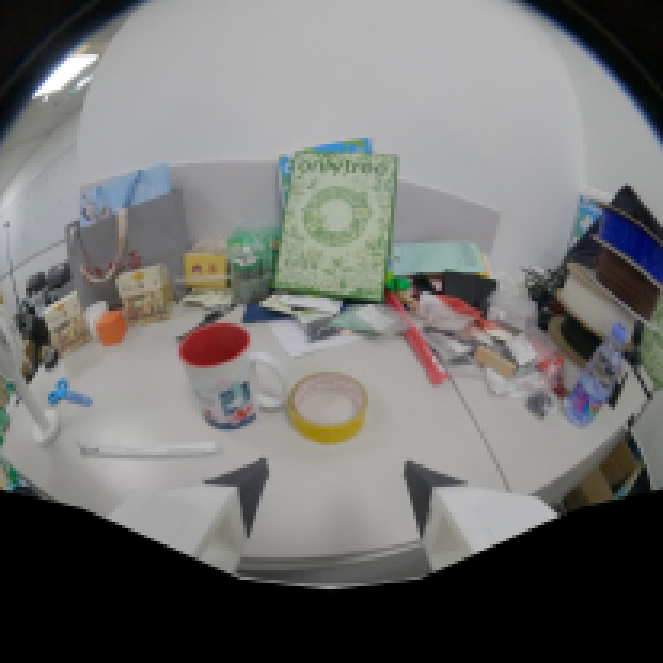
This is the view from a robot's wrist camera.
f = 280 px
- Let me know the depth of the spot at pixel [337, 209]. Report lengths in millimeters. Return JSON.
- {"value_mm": 485}
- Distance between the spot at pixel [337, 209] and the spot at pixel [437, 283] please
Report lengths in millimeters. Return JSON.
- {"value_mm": 248}
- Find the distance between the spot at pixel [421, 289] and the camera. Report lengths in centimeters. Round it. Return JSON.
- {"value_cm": 54}
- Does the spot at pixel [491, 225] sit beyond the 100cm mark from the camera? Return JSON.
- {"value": false}
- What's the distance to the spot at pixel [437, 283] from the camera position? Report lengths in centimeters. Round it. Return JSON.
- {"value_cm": 54}
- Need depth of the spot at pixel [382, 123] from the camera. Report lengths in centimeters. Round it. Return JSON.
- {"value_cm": 51}
